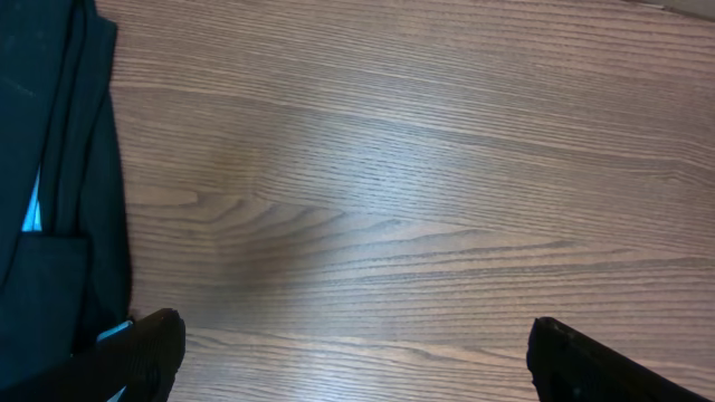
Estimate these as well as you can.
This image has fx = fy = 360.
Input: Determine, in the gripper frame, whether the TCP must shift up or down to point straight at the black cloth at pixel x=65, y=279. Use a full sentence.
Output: In the gripper's own frame, the vertical direction toward the black cloth at pixel x=65, y=279 is down.
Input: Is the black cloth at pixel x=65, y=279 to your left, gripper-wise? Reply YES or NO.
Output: YES.
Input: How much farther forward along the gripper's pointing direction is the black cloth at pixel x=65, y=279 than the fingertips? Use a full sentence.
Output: The fingertips would come level with the black cloth at pixel x=65, y=279 after a forward move of 15.4cm.
